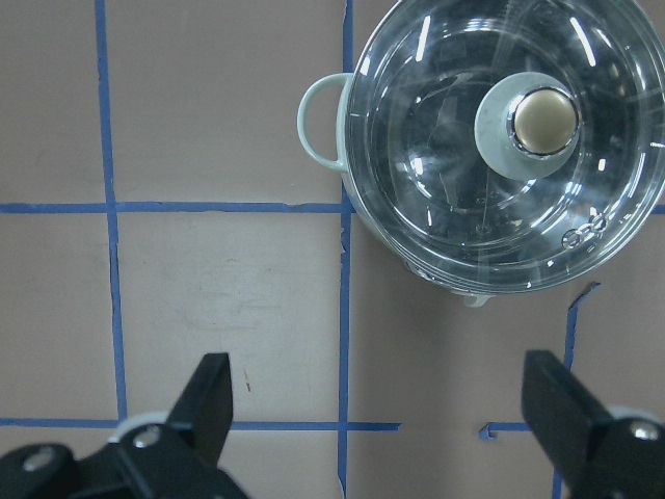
Input: Between the spot at pixel (353, 182) and the spot at pixel (488, 375), what's closest to the camera?
1: the spot at pixel (353, 182)
2: the spot at pixel (488, 375)
Output: 1
Input: Depth of the spot at pixel (254, 155) from the viewer?
1: 475.5 centimeters
2: 222.0 centimeters
3: 48.4 centimeters
4: 103.6 centimeters
Output: 3
Input: Answer this for the image: the spot at pixel (588, 218) closer to the camera than the spot at pixel (328, 106)?
1: No
2: Yes
Output: 2
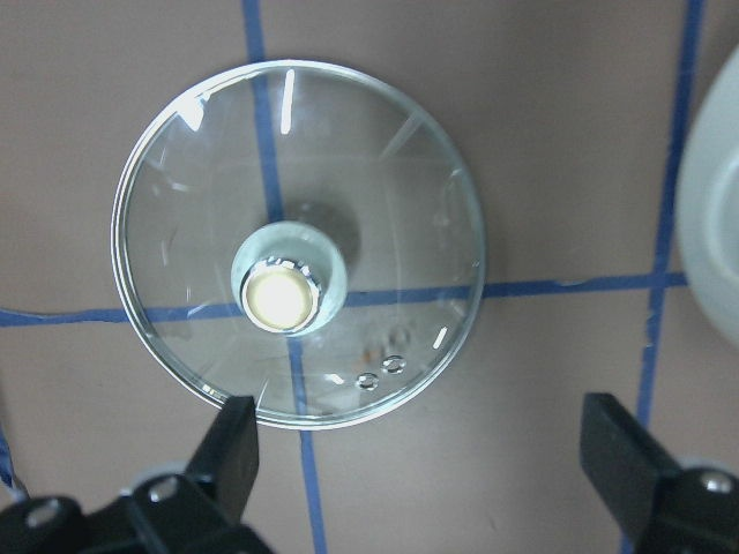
Input: Between the spot at pixel (505, 350) and the spot at pixel (598, 477), what's closest to the camera?
1: the spot at pixel (505, 350)
2: the spot at pixel (598, 477)
Output: 2
Input: Depth of the spot at pixel (392, 256) from the viewer?
1: 18.0 centimeters
2: 9.5 centimeters
3: 64.7 centimeters
4: 34.2 centimeters
Output: 4
Input: Answer this for the image: the spot at pixel (278, 351) closer to the camera than the spot at pixel (418, 70)?
1: Yes
2: No
Output: 2
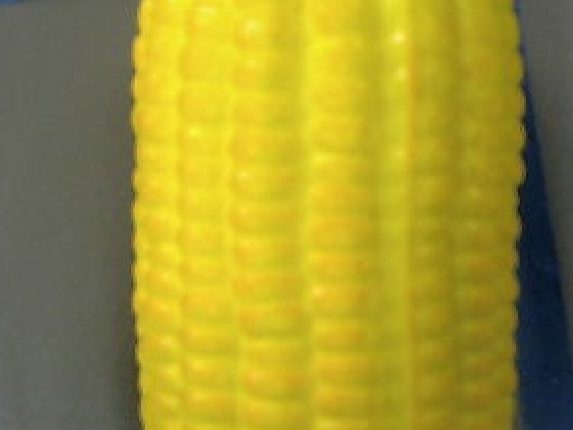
Input: Between the spot at pixel (416, 211) and the spot at pixel (553, 84), what's closest to the camera?
1: the spot at pixel (416, 211)
2: the spot at pixel (553, 84)
Output: 1
Input: Depth of the spot at pixel (510, 17) from the viewer?
1: 22.9 centimeters
2: 11.4 centimeters
Output: 2
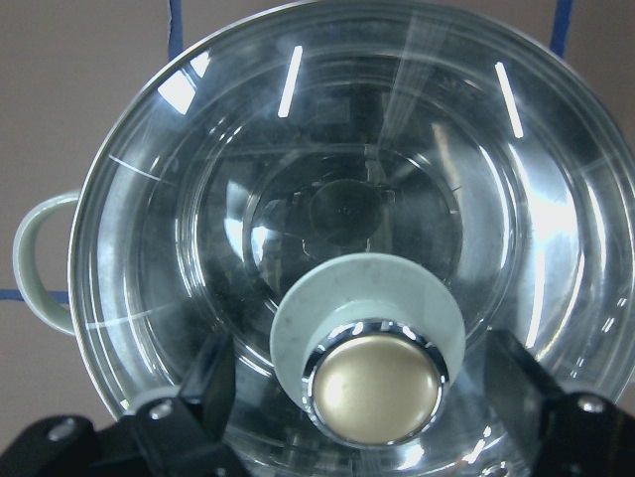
Input: Between the spot at pixel (306, 209) and the spot at pixel (343, 33), what's closest to the camera?
1: the spot at pixel (306, 209)
2: the spot at pixel (343, 33)
Output: 2
Input: Depth of the spot at pixel (452, 324) from the viewer?
1: 8.3 centimeters
2: 2.3 centimeters
3: 15.7 centimeters
4: 4.3 centimeters
Output: 3
